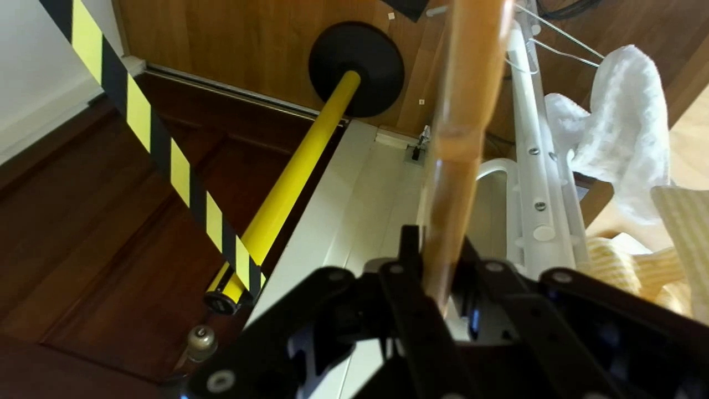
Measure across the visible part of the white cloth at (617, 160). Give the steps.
Real size ≈ 18.8 cm
Edge pixels: (597, 69), (630, 217)
Size in pixels = √((630 − 597)² + (217 − 69)²) = 152 px
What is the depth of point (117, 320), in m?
0.935
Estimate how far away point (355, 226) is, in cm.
120.3
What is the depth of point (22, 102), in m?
1.260
